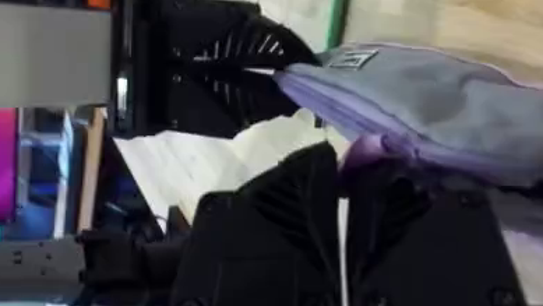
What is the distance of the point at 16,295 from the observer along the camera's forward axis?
586 millimetres

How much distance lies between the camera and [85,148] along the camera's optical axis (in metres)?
1.826

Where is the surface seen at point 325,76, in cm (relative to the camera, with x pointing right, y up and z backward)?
(2.9, 4.0, -26.3)

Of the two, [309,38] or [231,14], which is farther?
[309,38]

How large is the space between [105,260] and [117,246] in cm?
2.3

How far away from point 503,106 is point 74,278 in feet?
1.729

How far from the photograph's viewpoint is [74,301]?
61.7cm

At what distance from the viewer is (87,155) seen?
1.816 metres

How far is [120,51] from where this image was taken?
319 mm

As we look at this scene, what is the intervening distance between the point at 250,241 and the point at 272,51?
0.197 metres

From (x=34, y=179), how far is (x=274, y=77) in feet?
7.912

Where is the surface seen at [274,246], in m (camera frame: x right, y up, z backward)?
(0.001, -0.025, -0.138)

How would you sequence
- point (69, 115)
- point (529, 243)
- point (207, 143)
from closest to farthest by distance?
point (529, 243) → point (207, 143) → point (69, 115)

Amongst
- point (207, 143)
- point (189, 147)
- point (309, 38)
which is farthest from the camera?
point (189, 147)

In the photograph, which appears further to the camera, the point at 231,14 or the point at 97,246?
the point at 97,246

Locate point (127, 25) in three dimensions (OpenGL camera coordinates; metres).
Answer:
(-0.085, 0.076, -0.315)

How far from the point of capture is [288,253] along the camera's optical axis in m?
0.135

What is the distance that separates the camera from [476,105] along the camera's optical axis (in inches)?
8.29

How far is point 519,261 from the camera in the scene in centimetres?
27.6

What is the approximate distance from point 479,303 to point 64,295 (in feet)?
1.892

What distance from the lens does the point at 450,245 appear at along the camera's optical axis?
5.05 inches

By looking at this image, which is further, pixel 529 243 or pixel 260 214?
pixel 529 243

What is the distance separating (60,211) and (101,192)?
49.3cm
